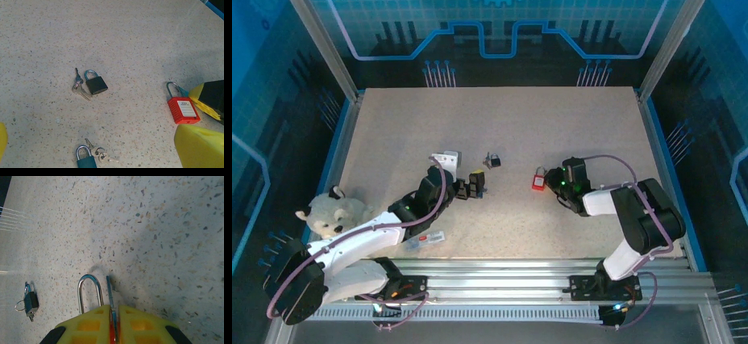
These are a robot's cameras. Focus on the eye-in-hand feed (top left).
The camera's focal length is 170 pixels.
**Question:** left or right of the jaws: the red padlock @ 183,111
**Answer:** right

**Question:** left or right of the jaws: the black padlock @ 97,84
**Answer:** right

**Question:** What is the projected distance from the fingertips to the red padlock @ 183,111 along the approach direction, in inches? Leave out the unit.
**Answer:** 6.6

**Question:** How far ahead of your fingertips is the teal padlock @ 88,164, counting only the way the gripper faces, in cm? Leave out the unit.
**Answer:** 7.5

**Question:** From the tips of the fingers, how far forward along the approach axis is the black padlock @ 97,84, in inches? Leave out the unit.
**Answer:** 7.7

